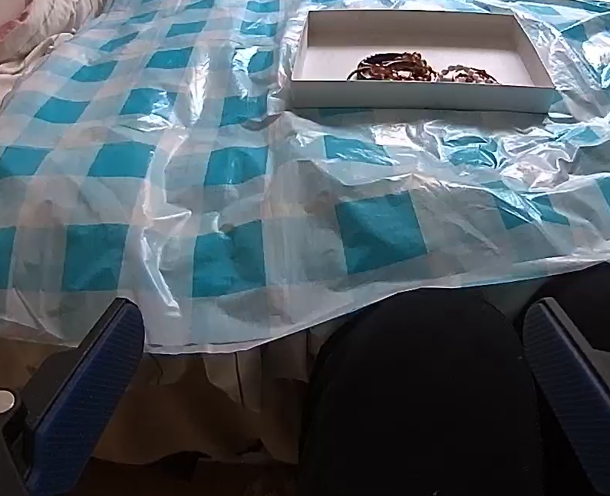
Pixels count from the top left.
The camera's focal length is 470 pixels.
**Compared with the surface at <255, 461>, is the surface at <237, 146> closer to the camera?**
yes

**Is a blue-and-white checked plastic sheet visible?**
yes

**How far off is the shallow white box located at <494, 43> from whoever took this picture? A rough figure will do.**
about 56 cm

**Which one is closer to the lens, the surface at <155, 477> or the surface at <593, 83>, in this image?**
the surface at <593, 83>

